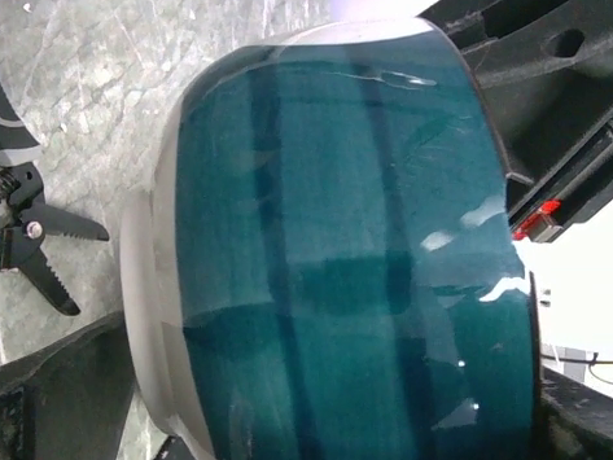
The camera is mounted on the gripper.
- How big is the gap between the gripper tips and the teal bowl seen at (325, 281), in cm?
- 7.1 centimetres
